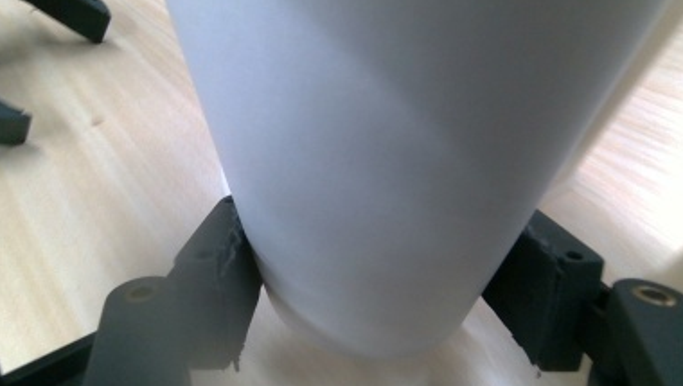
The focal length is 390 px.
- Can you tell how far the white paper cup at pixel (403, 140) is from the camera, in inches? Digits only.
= 1.7
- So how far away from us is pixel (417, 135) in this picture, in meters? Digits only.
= 0.042
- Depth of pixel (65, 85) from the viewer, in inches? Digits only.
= 7.8
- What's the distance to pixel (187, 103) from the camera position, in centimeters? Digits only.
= 18.8
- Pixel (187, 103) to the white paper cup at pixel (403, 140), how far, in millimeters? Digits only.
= 171
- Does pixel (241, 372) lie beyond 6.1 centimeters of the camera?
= yes
